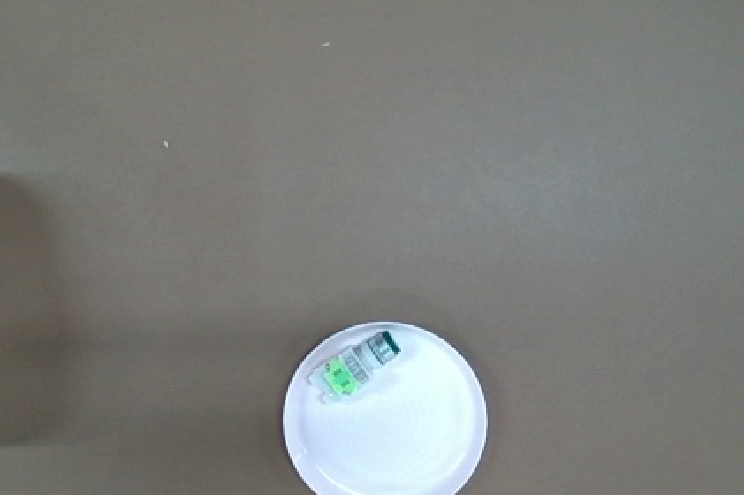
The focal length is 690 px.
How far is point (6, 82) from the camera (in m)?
0.62
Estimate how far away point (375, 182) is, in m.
0.61
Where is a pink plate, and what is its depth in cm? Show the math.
Location: (387, 446)
Edges: (281, 421), (486, 421)
Size in the image = 486 − 281 = 205 px
Actual size ≈ 18.7 cm
Distance from the camera = focal length × actual size ÷ size in the image = 690 × 18.7 ÷ 205 = 62.9 cm
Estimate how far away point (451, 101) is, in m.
0.60
